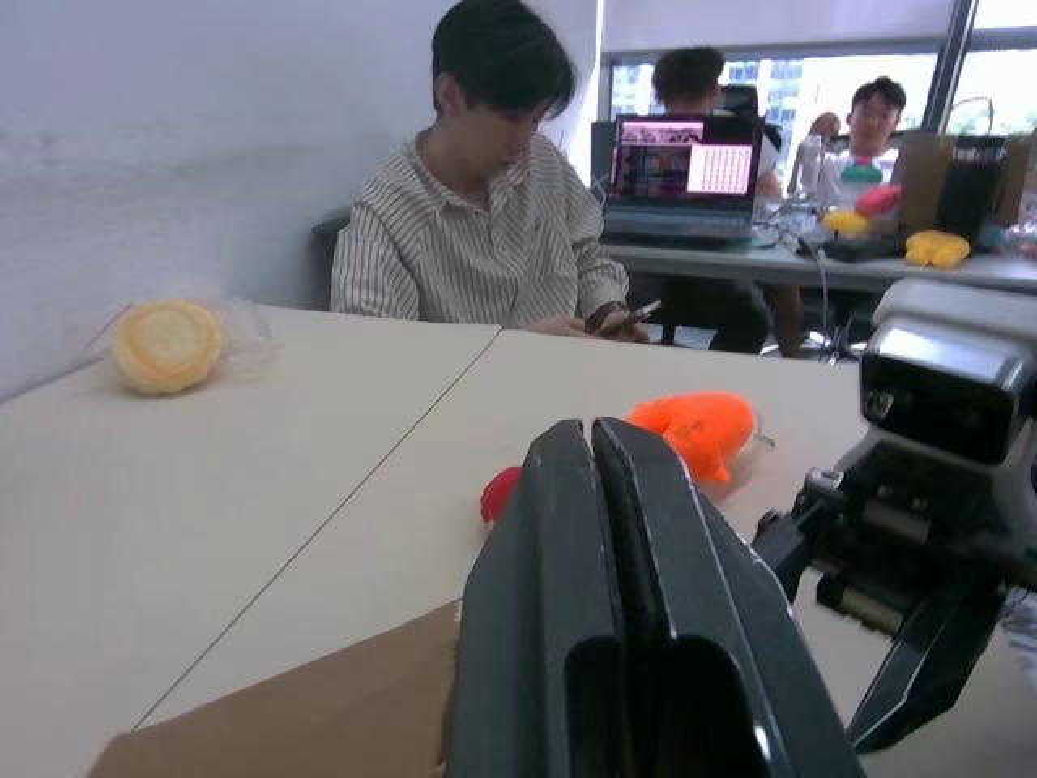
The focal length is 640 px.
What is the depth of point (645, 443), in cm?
8.3
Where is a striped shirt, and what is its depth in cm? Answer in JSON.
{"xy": [423, 255], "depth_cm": 100.7}
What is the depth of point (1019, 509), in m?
0.193
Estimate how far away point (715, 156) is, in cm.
141.1
